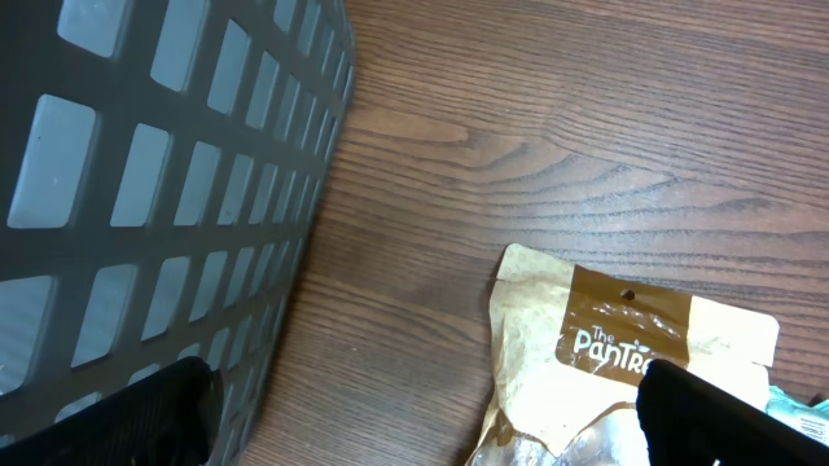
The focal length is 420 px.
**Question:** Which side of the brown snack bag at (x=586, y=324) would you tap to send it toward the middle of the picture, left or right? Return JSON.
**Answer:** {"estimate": "right"}

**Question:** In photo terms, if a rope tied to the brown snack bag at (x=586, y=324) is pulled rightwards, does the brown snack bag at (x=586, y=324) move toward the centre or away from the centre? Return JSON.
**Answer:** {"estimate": "away from the centre"}

